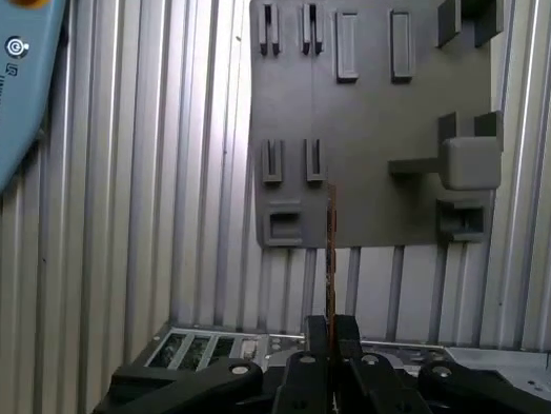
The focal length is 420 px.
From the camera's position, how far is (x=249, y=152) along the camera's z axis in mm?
362

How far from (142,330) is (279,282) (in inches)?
5.08

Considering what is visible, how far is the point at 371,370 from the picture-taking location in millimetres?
109

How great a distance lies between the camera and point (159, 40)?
0.355 meters

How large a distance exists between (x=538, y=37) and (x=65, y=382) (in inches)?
20.52

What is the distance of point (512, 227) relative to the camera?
0.362 meters

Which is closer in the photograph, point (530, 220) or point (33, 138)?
point (33, 138)

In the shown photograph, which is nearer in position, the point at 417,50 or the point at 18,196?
the point at 417,50

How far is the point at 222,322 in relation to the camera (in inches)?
14.78

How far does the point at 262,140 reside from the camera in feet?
1.131

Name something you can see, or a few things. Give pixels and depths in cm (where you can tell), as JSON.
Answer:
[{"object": "teach pendant", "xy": [1, 62], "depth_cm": 32.7}, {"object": "plate", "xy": [367, 198], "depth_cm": 35.7}, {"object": "ram", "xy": [329, 247]}]

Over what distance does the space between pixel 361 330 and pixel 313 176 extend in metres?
0.148

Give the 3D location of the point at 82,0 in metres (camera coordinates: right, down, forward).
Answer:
(-0.163, -0.174, 0.353)

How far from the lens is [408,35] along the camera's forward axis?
339mm

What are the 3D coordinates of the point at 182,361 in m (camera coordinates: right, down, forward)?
(-0.067, 0.112, 0.305)

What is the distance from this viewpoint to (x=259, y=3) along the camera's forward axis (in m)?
0.342

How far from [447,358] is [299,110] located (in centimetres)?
24.3
